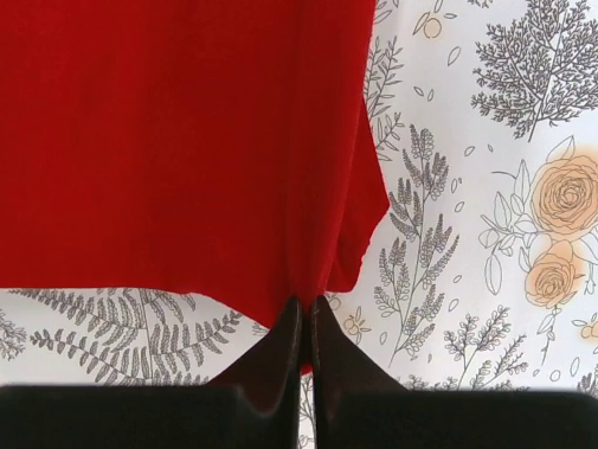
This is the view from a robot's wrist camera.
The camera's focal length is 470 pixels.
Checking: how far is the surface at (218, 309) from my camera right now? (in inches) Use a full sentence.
The camera sees the surface at (218, 309) at a depth of 8.1 in.
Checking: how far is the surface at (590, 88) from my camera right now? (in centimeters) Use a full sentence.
The distance between the lens and the surface at (590, 88) is 20.0 cm.
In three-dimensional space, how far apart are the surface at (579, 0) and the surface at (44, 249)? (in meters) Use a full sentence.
A string stretched from the surface at (579, 0) to the surface at (44, 249) would measure 0.239 m.
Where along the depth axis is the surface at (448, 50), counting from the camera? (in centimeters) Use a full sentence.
The surface at (448, 50) lies at roughly 19.0 cm from the camera.
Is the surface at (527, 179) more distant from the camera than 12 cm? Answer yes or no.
yes
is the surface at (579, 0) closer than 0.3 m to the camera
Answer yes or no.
yes
